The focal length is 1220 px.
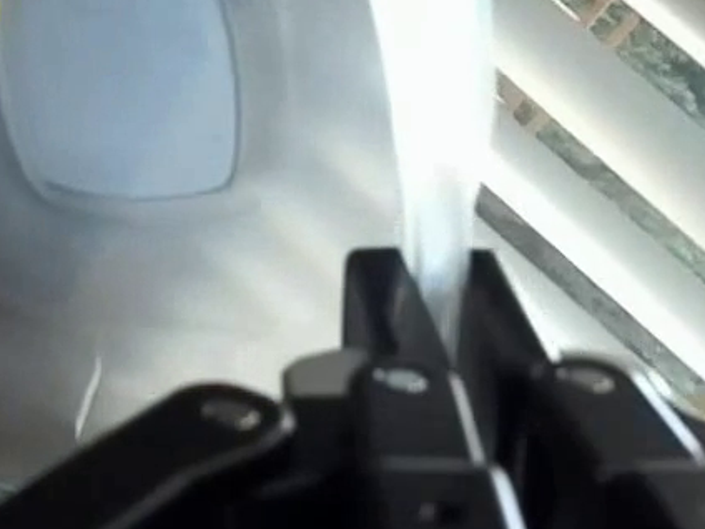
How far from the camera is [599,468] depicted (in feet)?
0.374

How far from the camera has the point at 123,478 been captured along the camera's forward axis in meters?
0.109

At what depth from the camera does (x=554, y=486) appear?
4.98 inches

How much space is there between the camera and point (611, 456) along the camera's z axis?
0.380 feet

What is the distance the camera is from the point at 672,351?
83.4 centimetres

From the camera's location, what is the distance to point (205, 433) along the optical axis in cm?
11.7

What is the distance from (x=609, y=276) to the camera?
33.09 inches

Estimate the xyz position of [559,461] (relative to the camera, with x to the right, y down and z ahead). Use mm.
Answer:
(20, 19, 123)

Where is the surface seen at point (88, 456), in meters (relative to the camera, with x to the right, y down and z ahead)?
(-0.025, 0.018, 0.113)

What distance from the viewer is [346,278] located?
0.167 metres

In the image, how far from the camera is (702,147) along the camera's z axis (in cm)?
81.1
